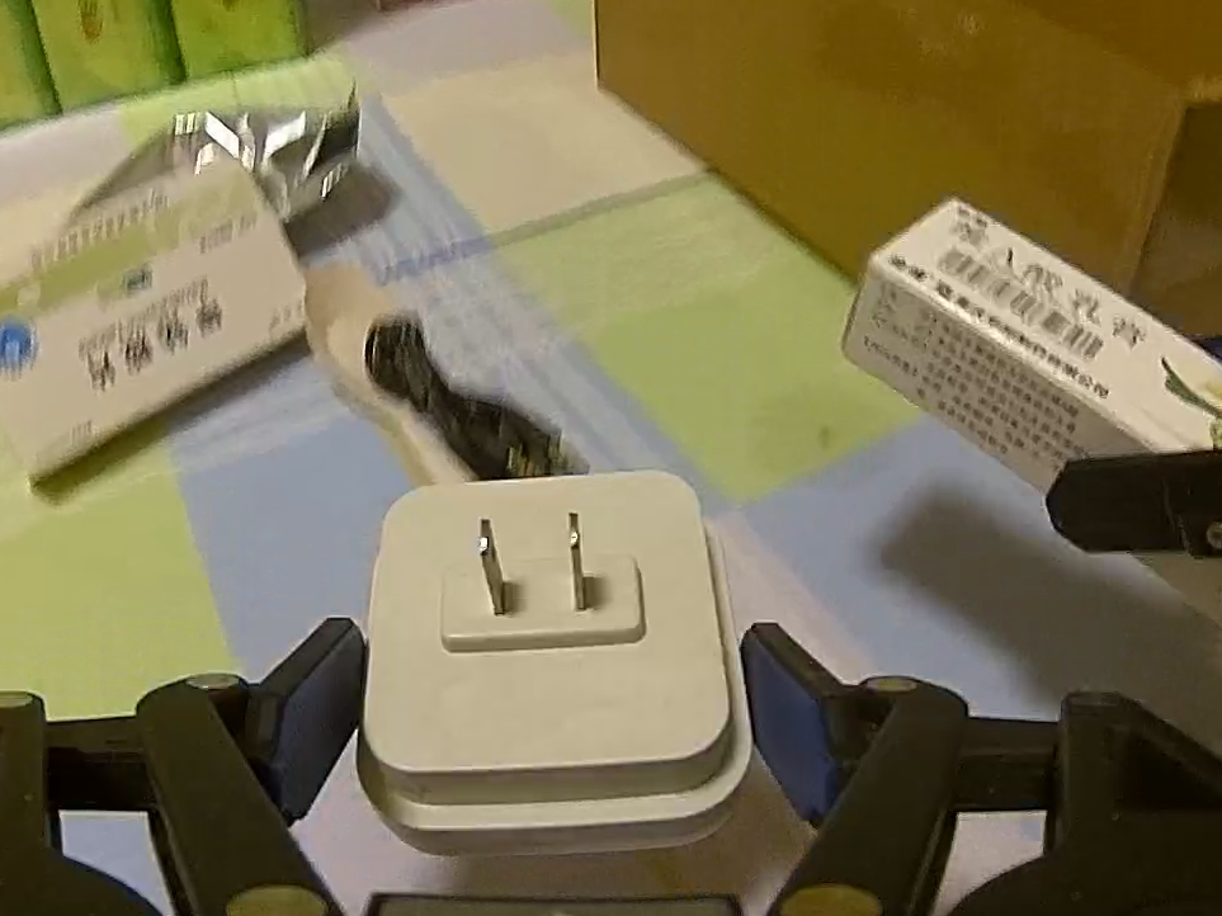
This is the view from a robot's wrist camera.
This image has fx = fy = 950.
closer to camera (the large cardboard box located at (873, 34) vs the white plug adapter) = the white plug adapter
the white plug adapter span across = 51mm
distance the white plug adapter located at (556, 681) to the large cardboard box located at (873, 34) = 251mm
